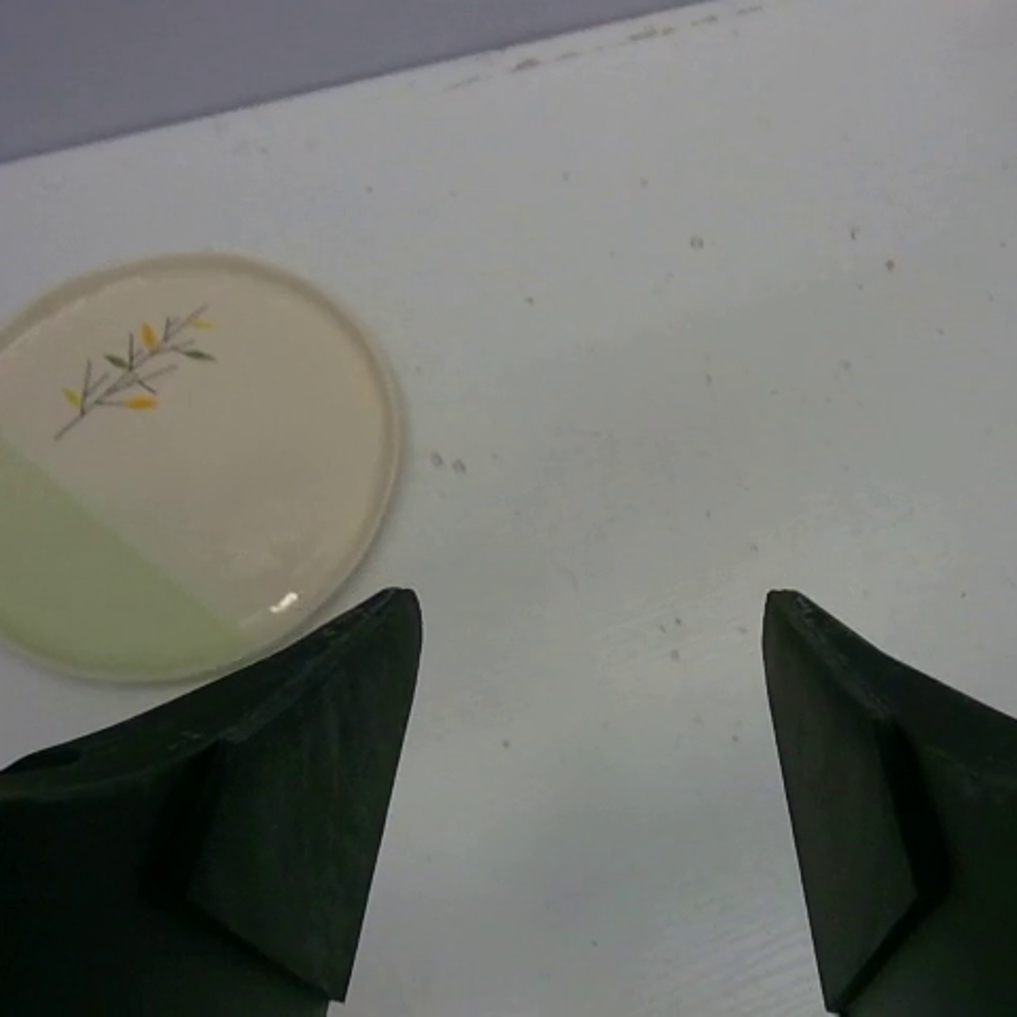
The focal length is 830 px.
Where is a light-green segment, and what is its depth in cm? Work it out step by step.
Position in the image: (68, 571)
Opposite edges: (7, 638), (102, 522)
Size in pixels = √((102 - 7)² + (638 - 522)²) = 150 px
Real size ≈ 6.1 cm
Distance from the camera = focal length · real size / size in pixels = 830 · 6.1 / 150 = 33.8 cm
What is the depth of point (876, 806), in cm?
8.5
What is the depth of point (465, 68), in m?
0.470
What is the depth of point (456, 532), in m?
0.386
